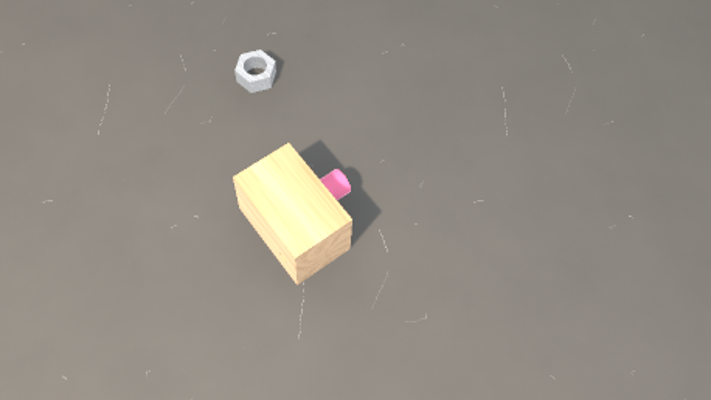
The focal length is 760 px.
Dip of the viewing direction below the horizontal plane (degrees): 63°
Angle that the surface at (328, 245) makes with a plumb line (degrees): 1°
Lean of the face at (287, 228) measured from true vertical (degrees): 90°
